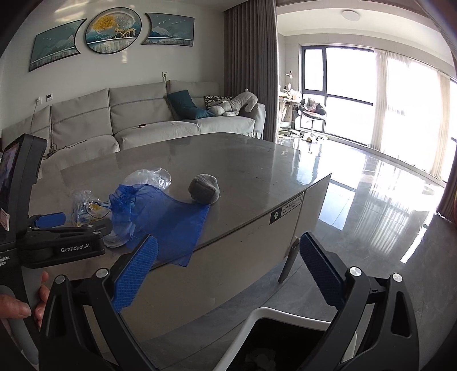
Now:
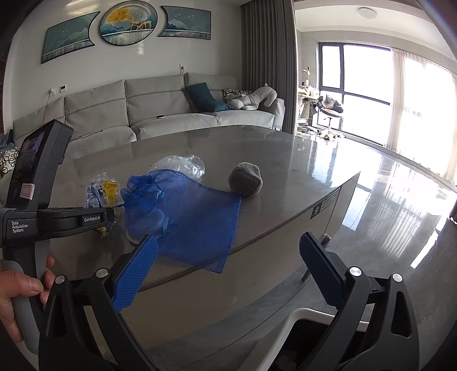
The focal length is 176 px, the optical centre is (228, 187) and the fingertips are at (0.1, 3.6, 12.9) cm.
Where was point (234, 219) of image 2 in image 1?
[200, 223]
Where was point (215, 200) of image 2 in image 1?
[178, 207]
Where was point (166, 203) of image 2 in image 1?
[133, 212]
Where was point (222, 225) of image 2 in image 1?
[188, 228]
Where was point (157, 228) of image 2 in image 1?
[125, 234]
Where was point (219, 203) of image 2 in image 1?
[182, 210]
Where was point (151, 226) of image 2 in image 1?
[120, 232]
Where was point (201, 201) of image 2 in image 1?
[163, 210]
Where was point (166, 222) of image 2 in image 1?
[133, 229]
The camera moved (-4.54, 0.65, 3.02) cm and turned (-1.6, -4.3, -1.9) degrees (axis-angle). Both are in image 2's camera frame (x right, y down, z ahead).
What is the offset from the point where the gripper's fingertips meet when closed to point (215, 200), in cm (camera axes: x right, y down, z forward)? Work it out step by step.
Same point in image 1: (178, 207)
Lens distortion: too large to triangulate
Depth by eye ≈ 26.0 cm
Right of the camera = (x - centre x) × depth / focal length = (215 - 228) × 26.0 / 176 = -1.9 cm
Down from the camera = (y - centre y) × depth / focal length = (200 - 187) × 26.0 / 176 = 1.9 cm
From the fingertips = (right, down, depth) - fingertips = (-1.9, 1.9, 26.0) - (0.1, 3.6, 12.9) = (-2.0, -1.7, 13.1) cm
Between the fingers? no
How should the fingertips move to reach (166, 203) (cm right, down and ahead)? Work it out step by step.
Same point in image 1: (133, 212)
Lens distortion: too large to triangulate
Depth by eye ≈ 21.7 cm
Right of the camera ≈ -8.0 cm
Down from the camera ≈ 2.0 cm
From the fingertips = (right, down, depth) - fingertips = (-8.0, 2.0, 21.7) - (0.1, 3.6, 12.9) = (-8.1, -1.6, 8.8) cm
Between the fingers? no
